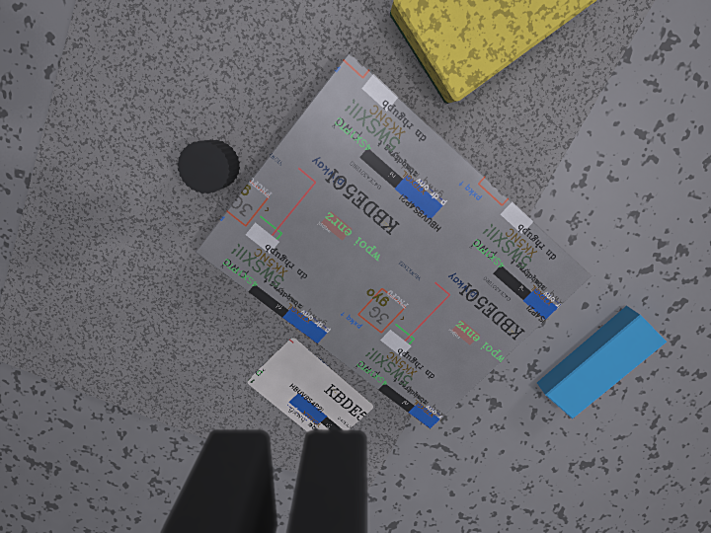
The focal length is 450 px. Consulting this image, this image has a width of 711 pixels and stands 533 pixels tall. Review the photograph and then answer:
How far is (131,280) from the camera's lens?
0.325 metres

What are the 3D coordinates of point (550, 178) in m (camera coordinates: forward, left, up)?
(0.303, -0.130, 0.059)

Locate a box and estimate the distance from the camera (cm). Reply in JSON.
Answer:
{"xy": [390, 248], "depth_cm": 29.6}

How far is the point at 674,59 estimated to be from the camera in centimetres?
28.4

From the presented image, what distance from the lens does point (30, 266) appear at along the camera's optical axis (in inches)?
12.70

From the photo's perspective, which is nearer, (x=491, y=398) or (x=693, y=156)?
(x=693, y=156)

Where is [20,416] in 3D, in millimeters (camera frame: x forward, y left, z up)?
(362, 267, -119)

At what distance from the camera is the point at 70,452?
1.220 ft

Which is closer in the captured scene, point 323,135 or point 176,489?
point 323,135

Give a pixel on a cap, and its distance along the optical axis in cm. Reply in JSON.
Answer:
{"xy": [208, 166], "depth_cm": 27.6}

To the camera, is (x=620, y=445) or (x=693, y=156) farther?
(x=620, y=445)

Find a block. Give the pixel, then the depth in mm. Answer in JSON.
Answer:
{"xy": [600, 361], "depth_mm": 325}

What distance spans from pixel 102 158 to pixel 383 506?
1.138 ft

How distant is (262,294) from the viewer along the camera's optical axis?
1.004ft

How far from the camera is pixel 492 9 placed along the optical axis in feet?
0.803

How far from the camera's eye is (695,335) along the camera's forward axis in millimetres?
339

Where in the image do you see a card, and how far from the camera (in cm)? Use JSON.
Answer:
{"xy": [309, 390], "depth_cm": 35.0}

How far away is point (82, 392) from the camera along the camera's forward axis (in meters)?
0.352

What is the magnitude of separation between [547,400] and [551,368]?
0.028 meters

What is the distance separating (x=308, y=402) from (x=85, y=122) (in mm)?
249

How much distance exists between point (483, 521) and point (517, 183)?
0.948 ft
